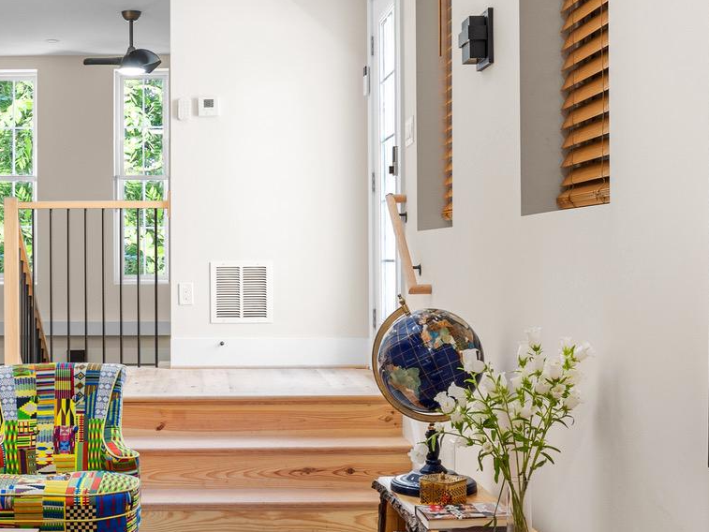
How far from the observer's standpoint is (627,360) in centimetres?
262

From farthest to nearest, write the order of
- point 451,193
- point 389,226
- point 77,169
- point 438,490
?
point 77,169 → point 389,226 → point 451,193 → point 438,490

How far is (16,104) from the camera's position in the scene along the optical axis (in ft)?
35.0

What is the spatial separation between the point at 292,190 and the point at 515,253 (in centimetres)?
361

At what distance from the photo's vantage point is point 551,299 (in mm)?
3165

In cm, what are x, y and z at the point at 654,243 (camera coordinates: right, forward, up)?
(61, 245, 5)

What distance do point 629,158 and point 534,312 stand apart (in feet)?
2.71

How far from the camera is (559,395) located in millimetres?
2741

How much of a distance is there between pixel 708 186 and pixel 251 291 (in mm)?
5032

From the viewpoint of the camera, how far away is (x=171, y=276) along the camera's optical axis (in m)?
6.95

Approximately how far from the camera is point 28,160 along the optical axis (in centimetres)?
1064

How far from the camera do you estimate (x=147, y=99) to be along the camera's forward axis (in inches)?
419

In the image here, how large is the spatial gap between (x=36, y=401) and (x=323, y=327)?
3106mm

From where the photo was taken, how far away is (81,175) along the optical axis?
34.2 feet

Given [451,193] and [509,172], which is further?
[451,193]

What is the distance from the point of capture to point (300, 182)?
7006mm

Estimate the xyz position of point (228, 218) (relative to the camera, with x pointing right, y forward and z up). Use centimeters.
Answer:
(-79, 694, 29)

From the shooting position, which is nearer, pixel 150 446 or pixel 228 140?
pixel 150 446

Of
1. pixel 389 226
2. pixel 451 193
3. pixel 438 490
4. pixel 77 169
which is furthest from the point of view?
pixel 77 169

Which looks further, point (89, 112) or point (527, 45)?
point (89, 112)

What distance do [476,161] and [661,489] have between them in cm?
177

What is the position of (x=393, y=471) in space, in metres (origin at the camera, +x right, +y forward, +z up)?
(0.16, 5.12, -0.92)

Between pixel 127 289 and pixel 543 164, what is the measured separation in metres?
7.52
